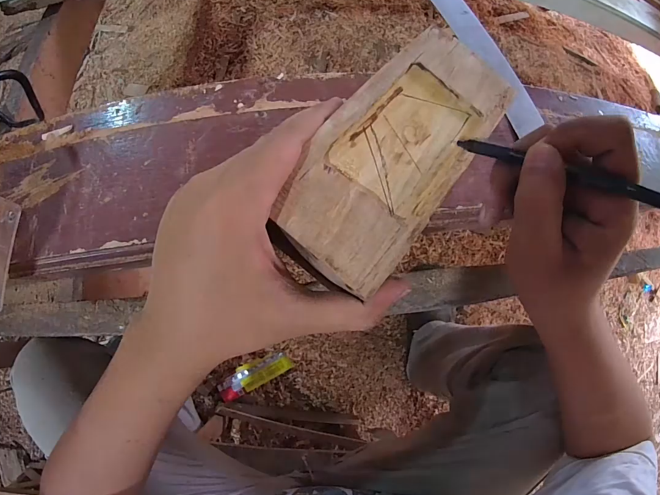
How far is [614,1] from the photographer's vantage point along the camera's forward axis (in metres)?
0.397

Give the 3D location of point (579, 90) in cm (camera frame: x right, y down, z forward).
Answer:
(69.0, -44.6, 81.1)

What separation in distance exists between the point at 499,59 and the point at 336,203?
0.242 m

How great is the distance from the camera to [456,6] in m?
0.294

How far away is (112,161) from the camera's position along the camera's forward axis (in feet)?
0.728

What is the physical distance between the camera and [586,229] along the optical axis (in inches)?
6.10

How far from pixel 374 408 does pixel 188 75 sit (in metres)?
0.874

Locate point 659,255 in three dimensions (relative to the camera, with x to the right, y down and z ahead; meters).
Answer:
(0.409, 0.005, 0.331)

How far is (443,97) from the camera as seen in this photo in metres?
0.204

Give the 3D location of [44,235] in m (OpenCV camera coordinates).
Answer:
(-0.199, -0.010, 0.206)

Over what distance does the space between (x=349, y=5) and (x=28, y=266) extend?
84.7 cm

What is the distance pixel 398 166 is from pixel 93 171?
0.202 m

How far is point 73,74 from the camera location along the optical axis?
0.367 metres

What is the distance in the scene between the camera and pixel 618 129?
0.405 feet

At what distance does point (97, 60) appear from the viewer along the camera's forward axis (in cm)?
79.2

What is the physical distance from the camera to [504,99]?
20.6cm
